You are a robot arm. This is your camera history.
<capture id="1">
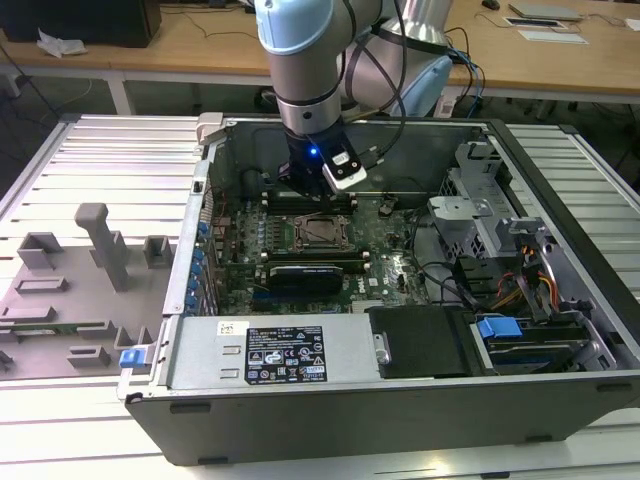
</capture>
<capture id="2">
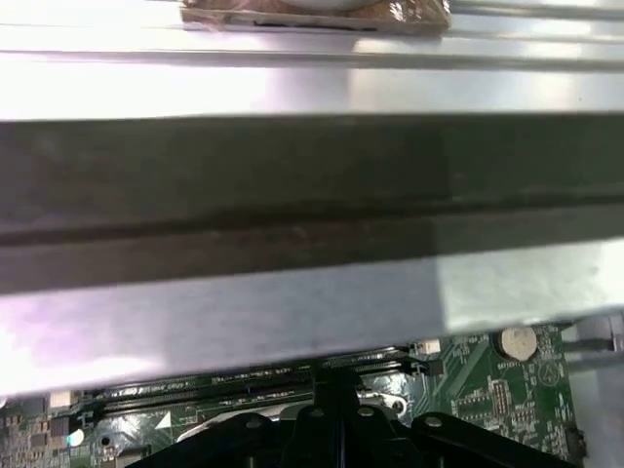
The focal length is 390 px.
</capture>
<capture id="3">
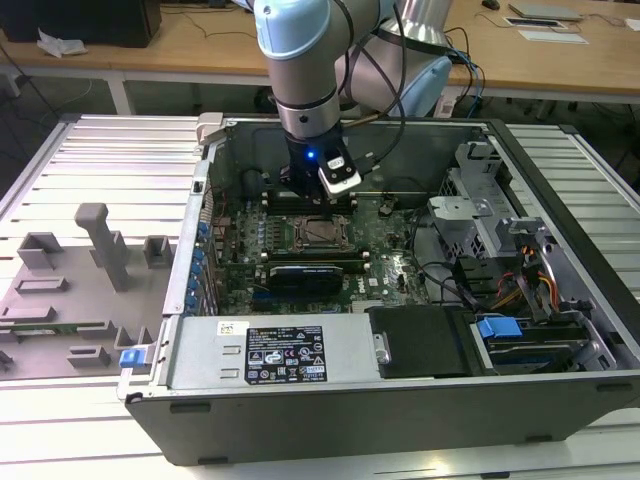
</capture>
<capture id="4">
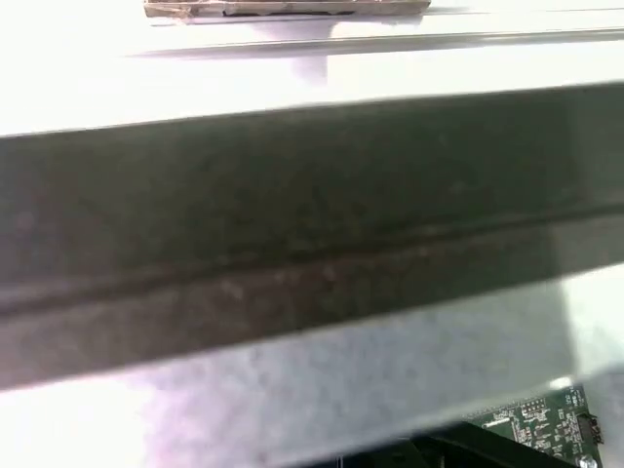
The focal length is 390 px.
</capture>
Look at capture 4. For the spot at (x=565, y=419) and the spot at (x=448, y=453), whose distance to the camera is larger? The spot at (x=565, y=419), by depth.
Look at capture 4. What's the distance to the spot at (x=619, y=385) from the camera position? Somewhere near 21.0 cm.
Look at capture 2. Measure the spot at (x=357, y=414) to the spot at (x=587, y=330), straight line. roughly 18.6 cm
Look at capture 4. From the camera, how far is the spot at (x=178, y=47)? I'd say 19.4 cm.
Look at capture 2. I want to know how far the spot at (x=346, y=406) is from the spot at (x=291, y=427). Around 1.8 cm.
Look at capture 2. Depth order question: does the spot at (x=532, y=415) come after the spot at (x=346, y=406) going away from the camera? Yes.
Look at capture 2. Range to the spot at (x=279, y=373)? Maybe 17.0 cm.
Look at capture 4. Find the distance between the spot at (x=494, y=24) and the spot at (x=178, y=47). 18.5 cm or so.
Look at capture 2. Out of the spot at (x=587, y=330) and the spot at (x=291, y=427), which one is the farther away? My answer is the spot at (x=587, y=330).
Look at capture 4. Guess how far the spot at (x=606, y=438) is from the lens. The depth is 20.3 cm.
